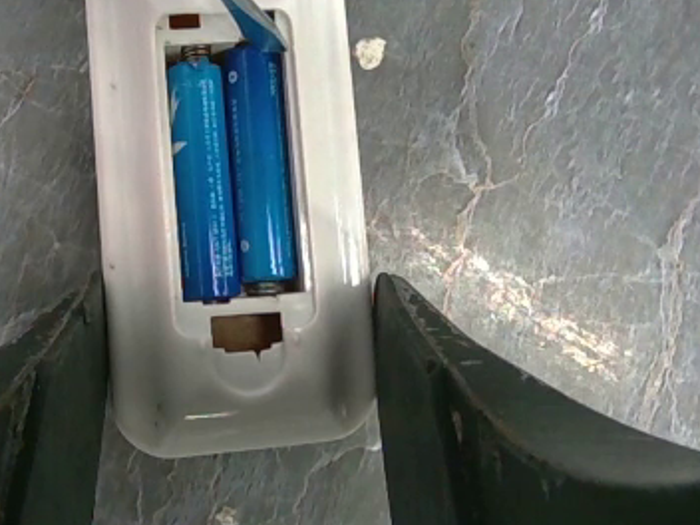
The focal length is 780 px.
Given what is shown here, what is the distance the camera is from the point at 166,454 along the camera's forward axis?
137 mm

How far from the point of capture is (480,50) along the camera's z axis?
16.6 centimetres

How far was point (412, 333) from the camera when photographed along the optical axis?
0.119 m

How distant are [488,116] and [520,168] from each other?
0.50 inches

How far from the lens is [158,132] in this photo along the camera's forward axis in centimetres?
13.2

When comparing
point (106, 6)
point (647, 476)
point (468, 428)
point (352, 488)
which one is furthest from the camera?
point (352, 488)

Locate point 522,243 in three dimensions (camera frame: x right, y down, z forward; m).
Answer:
(0.035, -0.004, 0.168)

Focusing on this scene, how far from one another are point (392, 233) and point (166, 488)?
67 mm

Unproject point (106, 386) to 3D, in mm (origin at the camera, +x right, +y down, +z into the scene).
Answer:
(-43, 22, 136)

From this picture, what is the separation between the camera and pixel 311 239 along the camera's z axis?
13.8 centimetres

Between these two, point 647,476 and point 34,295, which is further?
point 34,295

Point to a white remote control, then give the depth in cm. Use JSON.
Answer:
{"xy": [225, 378], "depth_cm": 13.6}

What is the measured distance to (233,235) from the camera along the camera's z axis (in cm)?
13.6

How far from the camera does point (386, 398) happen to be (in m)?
0.138

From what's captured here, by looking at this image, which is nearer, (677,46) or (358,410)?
(358,410)

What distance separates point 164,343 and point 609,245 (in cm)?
9.6

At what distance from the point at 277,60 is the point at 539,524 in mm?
94

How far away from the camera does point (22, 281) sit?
0.146 meters
